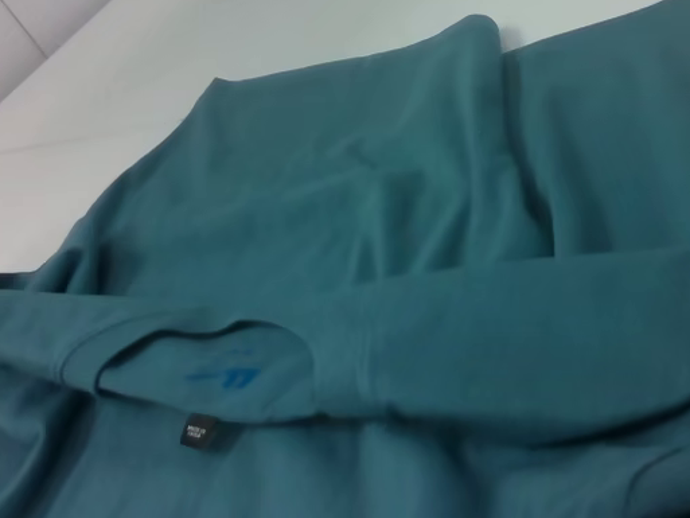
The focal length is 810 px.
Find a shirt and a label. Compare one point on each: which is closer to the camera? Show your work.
Shirt: at (431, 211), depth ≈ 42.0 cm
Label: at (199, 432), depth ≈ 36.4 cm
Compare the depths: 36.4 < 42.0
Answer: label
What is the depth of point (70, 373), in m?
0.402
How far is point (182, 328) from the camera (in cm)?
40.0
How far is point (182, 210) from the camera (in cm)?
55.6
